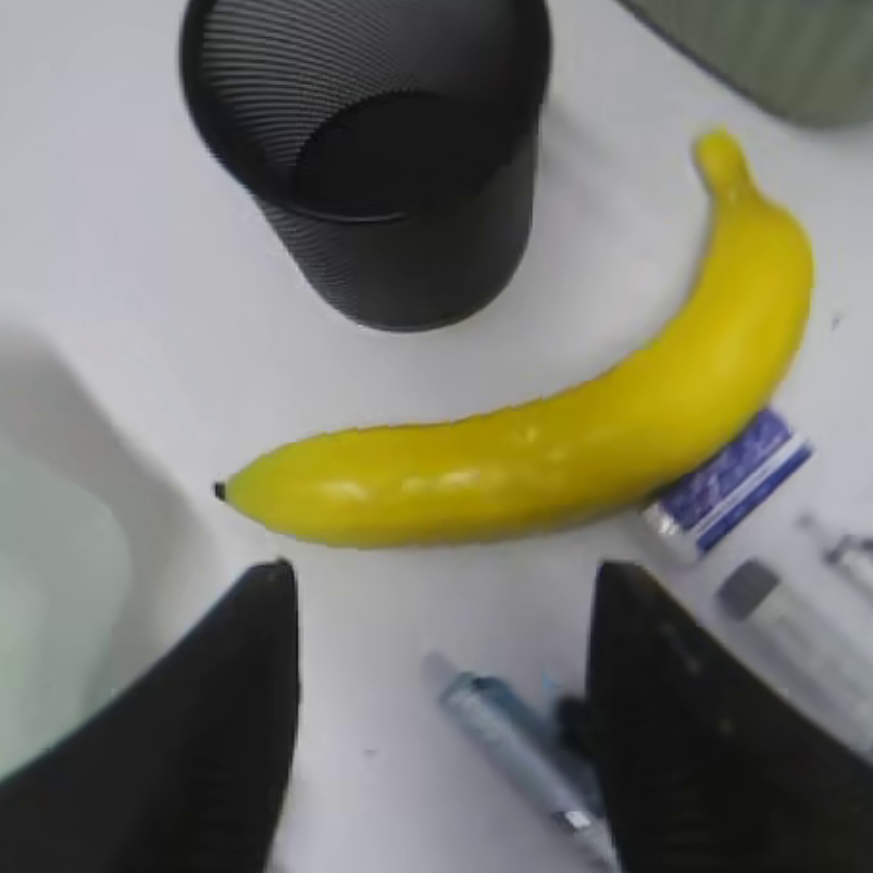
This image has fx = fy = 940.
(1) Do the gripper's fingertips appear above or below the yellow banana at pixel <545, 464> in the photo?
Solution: In the photo, the gripper's fingertips are below the yellow banana at pixel <545, 464>.
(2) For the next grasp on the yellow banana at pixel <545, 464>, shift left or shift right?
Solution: My answer: right.
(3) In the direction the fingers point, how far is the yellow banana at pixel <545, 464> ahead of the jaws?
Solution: Approx. 12.3 centimeters.
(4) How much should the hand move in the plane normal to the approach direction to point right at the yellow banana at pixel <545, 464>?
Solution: It's 3.0 centimeters to the right and 3.8 centimeters down.
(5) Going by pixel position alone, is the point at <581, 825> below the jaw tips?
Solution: Yes.
